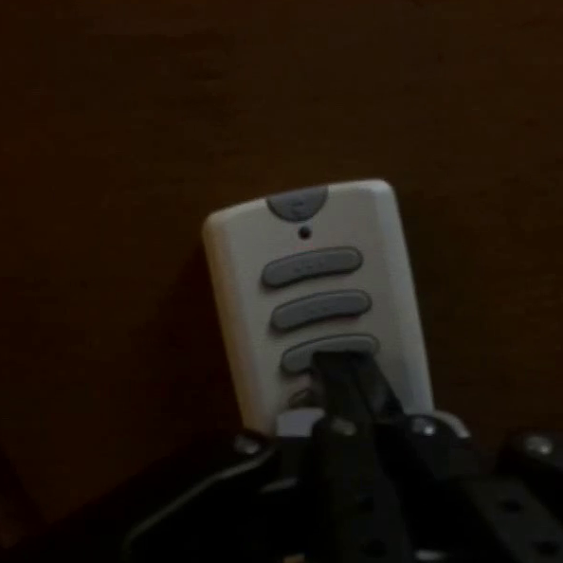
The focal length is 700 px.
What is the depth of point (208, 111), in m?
0.19
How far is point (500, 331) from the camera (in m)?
0.20
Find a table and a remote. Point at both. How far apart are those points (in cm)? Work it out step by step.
Table: at (75, 225), depth: about 19.5 cm
Remote: at (317, 289), depth: about 17.6 cm
Offset across the image: about 6.8 cm
Depth offset = 19.5 - 17.6 = 1.9 cm
Straight-line distance = sqrt(offset across the image^2 + depth offset^2) = sqrt(6.8^2 + 1.9^2) = 7.1 cm
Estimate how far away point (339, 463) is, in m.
0.11
